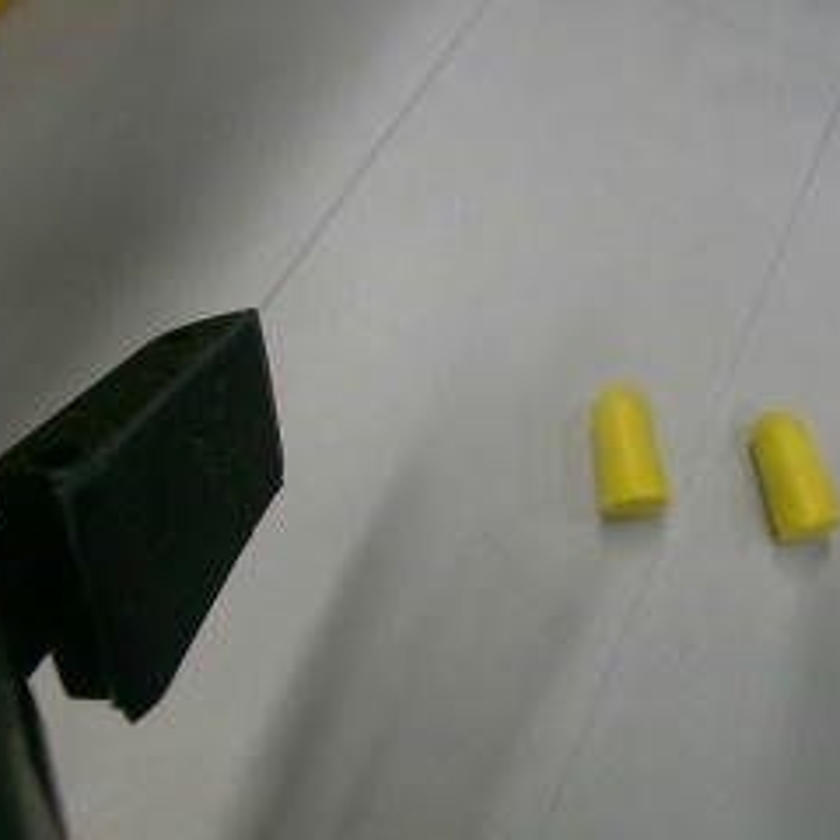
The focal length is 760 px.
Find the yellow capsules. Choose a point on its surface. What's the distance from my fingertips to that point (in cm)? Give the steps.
Where the fingertips would meet: pixel (558, 387), depth ~ 10.8 cm
Yellow capsules: pixel (631, 453), depth ~ 14.0 cm
Ahead = object depth - fingertip depth = 14.0 - 10.8 = 3.2 cm
Right of the fingertips ~ 1.5 cm
Down from the fingertips ~ 1.1 cm
Distance = sqrt(ahead**2 + right**2 + down**2) = sqrt(3.2**2 + 1.5**2 + 1.1**2) = 3.7 cm
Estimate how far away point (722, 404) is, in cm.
15.8
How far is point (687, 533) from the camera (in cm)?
14.7
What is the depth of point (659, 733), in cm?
13.3
